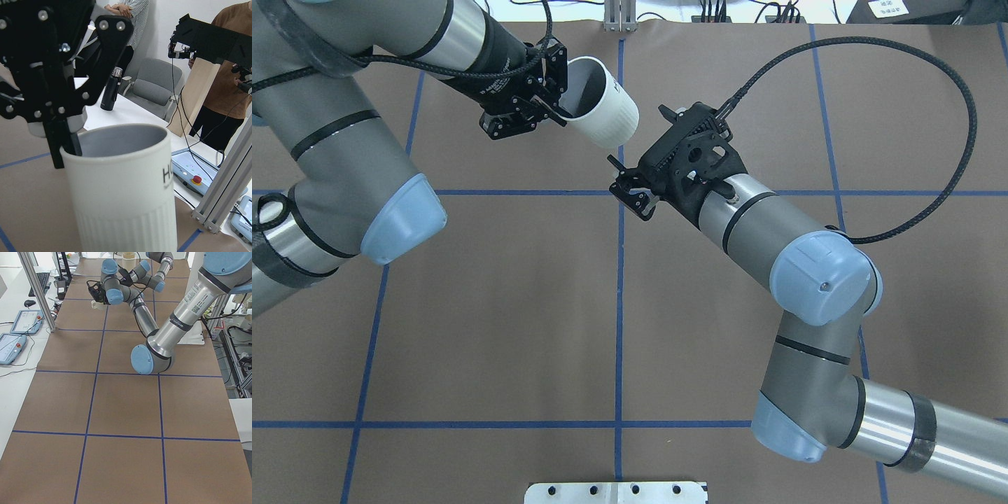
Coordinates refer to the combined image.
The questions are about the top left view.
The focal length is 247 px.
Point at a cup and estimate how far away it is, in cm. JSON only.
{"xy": [126, 203], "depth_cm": 18.5}
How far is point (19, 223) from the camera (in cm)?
46.1
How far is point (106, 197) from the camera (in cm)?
18.5
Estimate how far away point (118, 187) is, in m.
0.18
